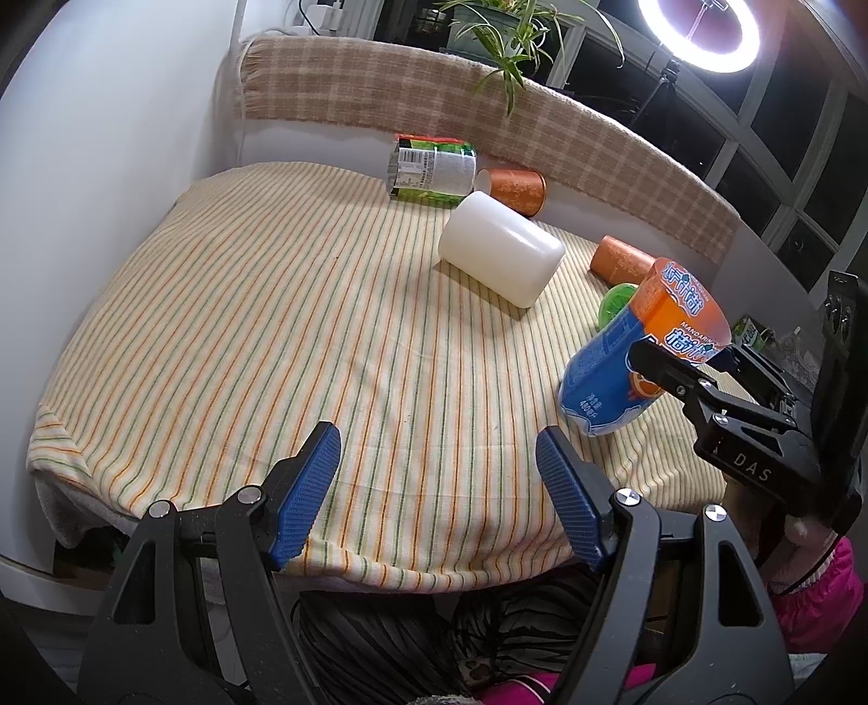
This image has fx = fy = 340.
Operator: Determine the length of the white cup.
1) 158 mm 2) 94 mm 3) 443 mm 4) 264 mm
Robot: 2
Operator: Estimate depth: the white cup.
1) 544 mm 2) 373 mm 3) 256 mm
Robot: 3
